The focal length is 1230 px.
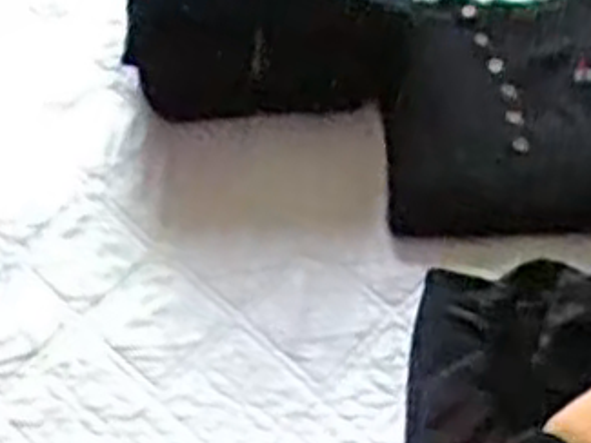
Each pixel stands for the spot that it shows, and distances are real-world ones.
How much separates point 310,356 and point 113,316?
16.7 centimetres

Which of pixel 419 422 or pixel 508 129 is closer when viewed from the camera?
pixel 419 422

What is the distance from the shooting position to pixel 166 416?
0.977 metres

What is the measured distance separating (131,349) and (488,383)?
0.940ft

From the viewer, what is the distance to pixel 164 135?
3.759 feet

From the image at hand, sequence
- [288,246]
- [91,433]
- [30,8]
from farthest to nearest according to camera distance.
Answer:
[30,8] → [288,246] → [91,433]

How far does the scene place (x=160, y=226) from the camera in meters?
1.088

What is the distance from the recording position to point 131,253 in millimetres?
1066

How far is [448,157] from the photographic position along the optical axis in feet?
3.675

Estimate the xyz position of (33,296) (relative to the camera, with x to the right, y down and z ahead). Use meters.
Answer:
(-0.222, 0.064, 1.038)

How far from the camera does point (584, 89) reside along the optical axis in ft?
3.655

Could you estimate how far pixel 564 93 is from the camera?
1104mm

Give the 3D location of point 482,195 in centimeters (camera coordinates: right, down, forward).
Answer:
(17.2, -2.5, 113.9)

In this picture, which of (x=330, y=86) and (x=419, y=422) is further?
(x=330, y=86)

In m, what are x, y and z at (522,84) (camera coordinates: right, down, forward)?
(0.202, -0.123, 1.102)

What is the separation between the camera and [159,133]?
1.142 metres

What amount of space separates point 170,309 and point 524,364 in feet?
0.958

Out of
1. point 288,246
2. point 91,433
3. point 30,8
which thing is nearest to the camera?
point 91,433

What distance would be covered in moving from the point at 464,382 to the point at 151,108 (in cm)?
39.4

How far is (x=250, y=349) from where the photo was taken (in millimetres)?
1008

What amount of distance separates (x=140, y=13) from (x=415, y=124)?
0.272 metres

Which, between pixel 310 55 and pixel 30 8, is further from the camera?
pixel 30 8

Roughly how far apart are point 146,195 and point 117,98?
3.94 inches
